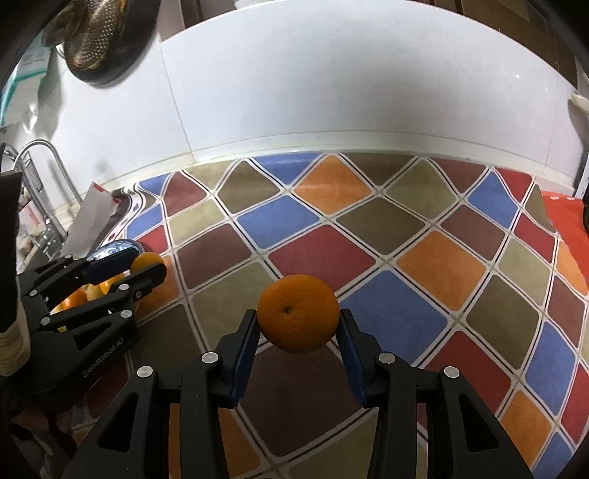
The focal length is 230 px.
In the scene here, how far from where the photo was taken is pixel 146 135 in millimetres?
268

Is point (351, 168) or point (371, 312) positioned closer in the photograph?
point (371, 312)

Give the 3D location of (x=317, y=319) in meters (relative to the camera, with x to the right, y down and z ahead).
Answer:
(0.009, 0.031, 0.102)

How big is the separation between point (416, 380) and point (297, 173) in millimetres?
246

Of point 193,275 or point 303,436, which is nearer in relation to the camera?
point 303,436

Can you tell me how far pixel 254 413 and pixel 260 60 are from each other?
33.2 cm

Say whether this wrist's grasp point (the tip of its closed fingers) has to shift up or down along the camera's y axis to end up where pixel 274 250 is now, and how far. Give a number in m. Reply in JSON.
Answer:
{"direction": "up", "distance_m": 0.040}

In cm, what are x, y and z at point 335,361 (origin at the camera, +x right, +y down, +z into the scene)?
(2.4, 6.8, 13.1)

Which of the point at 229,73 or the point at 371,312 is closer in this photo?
the point at 371,312

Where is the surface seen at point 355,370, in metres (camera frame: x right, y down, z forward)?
(0.022, 0.044, 0.076)

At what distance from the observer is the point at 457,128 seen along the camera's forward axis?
0.684 ft

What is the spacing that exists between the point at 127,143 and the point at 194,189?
0.17m

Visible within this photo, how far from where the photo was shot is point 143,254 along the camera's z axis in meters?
0.16

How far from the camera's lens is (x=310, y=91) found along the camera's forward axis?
21.7 centimetres

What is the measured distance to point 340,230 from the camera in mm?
213

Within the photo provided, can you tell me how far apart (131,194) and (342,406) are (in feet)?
1.43

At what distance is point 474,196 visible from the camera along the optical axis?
0.21 m

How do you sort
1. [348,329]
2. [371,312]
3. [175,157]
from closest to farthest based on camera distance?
[348,329] < [371,312] < [175,157]

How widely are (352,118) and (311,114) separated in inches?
1.93

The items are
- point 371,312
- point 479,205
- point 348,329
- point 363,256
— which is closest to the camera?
point 348,329

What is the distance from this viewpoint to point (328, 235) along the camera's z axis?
0.695ft

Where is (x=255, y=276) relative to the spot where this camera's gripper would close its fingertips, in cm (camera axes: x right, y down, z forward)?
(-3.7, -1.7, 6.0)

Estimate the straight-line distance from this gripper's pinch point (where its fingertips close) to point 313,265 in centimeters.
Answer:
6.6

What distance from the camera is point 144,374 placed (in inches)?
2.37

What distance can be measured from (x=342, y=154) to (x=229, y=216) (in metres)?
0.15

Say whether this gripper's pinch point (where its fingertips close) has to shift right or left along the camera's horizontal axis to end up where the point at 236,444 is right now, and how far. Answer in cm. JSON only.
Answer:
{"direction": "left", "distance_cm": 3.8}

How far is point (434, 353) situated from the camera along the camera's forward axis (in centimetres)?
12.0
